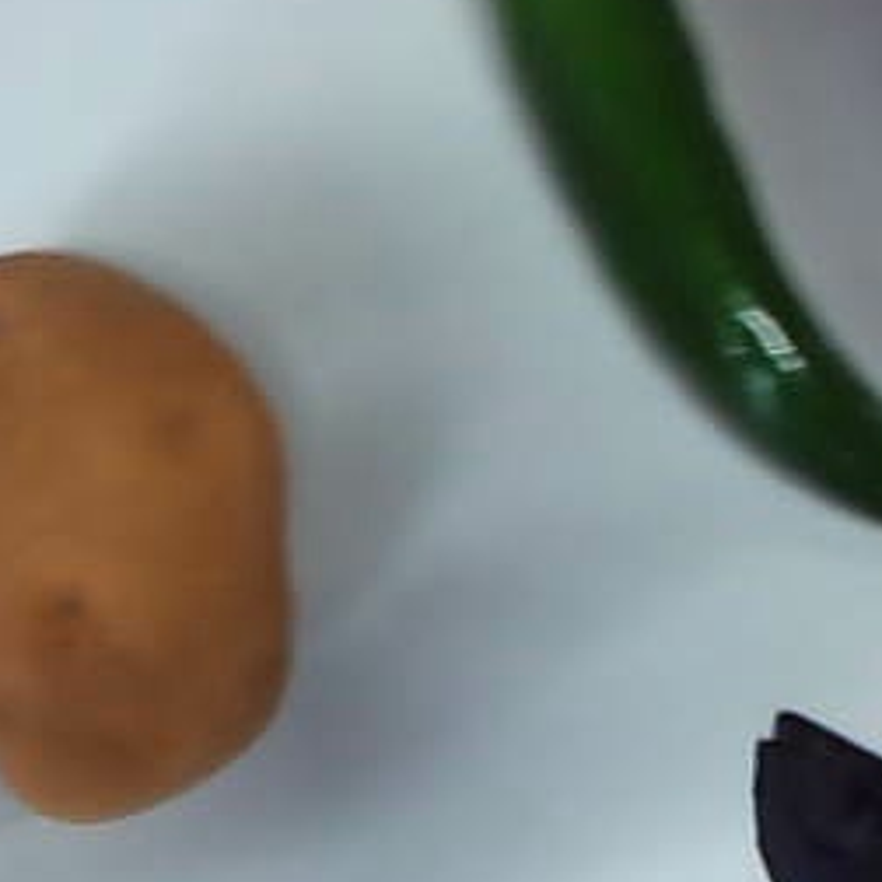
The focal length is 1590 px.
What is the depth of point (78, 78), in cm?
29.9
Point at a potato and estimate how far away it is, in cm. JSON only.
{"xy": [85, 526], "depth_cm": 21.7}
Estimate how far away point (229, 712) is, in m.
0.227
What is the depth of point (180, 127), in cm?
29.6
